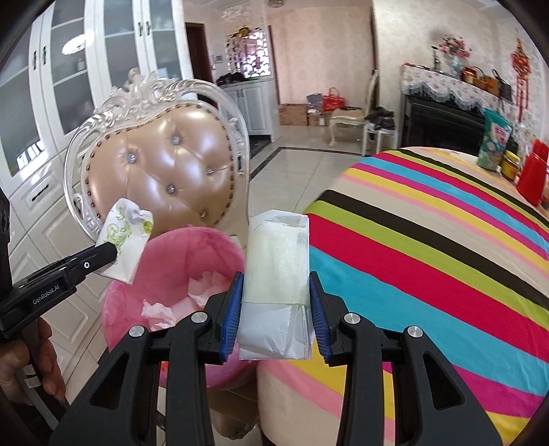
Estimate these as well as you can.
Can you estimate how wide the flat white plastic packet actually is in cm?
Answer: A gripper closing on the flat white plastic packet needs an opening of about 3.5 cm.
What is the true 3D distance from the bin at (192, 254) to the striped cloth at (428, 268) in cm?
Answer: From the bin to the striped cloth it is 38.6 cm.
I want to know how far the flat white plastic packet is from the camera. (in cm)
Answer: From the lens, the flat white plastic packet is about 11.5 cm away.
